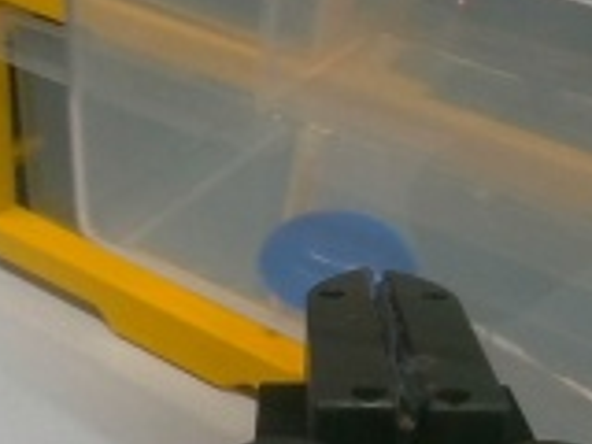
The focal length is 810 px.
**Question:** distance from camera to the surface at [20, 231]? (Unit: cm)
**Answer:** ~30.4 centimetres

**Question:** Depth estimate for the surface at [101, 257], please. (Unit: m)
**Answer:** ~0.297 metres

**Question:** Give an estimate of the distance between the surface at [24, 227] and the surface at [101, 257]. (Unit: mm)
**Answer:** ~35 millimetres

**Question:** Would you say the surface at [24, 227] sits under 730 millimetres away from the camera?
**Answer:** yep

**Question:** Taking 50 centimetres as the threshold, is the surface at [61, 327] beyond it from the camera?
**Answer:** nope

